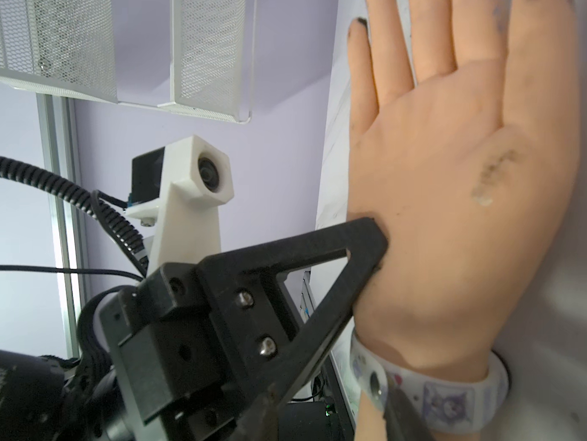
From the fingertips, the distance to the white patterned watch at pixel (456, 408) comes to 4.0 centimetres.
